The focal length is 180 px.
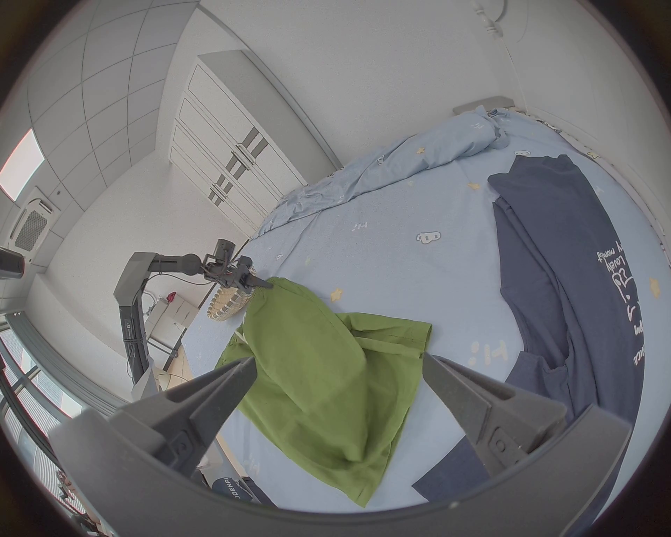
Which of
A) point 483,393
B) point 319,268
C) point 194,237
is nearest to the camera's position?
point 483,393

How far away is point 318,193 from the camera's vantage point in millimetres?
866

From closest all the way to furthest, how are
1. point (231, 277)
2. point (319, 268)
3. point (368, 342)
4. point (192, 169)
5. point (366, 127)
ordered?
point (368, 342) < point (231, 277) < point (319, 268) < point (366, 127) < point (192, 169)

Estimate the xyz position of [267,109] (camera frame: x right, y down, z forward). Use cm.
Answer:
(-55.1, -130.3, 113.4)

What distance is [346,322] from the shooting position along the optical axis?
300 mm

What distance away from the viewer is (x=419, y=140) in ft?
1.84

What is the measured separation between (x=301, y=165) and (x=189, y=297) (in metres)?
2.93

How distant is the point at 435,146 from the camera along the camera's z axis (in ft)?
1.61

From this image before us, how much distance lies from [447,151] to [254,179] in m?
1.65

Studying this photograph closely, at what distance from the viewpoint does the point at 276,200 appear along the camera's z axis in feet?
5.59

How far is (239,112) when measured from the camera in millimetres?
1022

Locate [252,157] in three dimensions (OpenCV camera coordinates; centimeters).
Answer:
(-72.4, -98.0, 135.1)

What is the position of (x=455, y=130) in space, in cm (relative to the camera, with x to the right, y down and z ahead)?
(42.3, -48.5, 46.1)

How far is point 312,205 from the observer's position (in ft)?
2.94

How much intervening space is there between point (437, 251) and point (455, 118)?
26.14 inches

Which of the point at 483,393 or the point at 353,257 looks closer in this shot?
the point at 483,393

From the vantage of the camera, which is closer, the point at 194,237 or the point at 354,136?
the point at 354,136

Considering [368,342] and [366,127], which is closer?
[368,342]

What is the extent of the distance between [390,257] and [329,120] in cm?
164.8

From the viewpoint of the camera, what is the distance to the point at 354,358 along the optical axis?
23.2 centimetres

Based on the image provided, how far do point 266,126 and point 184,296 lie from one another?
9.760 ft

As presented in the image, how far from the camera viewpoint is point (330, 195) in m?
0.81

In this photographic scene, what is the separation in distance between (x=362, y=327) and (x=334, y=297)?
133mm
